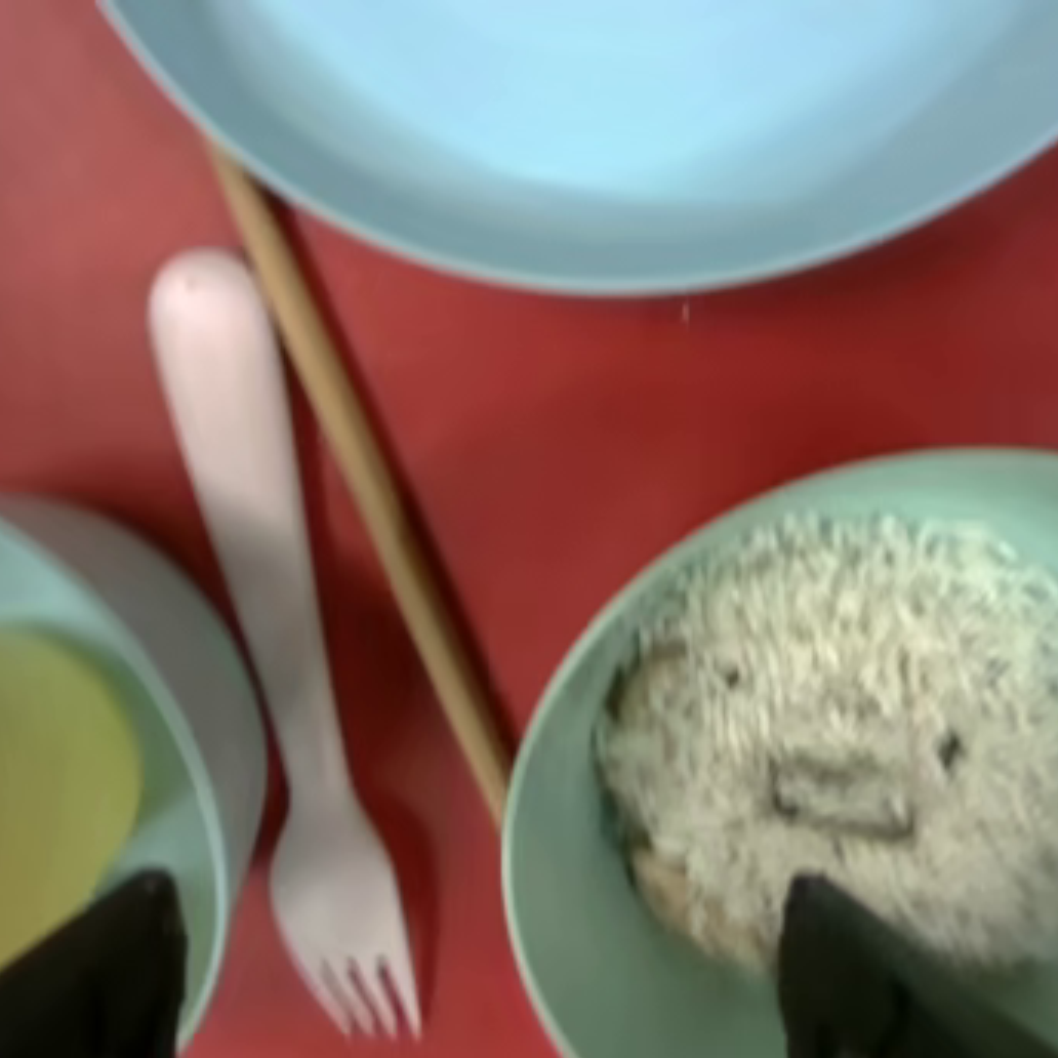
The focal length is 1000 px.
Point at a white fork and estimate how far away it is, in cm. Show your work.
Location: (336, 893)
Edge pixels: (197, 250), (364, 1032)
Size in the image = √((364 - 197)² + (1032 - 250)²) = 800 px
True size ≈ 15.8 cm
Depth = focal length × true size / size in the image = 1000 × 15.8 / 800 = 19.8 cm
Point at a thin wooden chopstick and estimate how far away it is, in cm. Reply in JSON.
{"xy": [293, 309], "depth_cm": 16.8}
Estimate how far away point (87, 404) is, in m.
0.187
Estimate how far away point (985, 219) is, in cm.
15.3
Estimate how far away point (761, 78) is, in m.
0.149
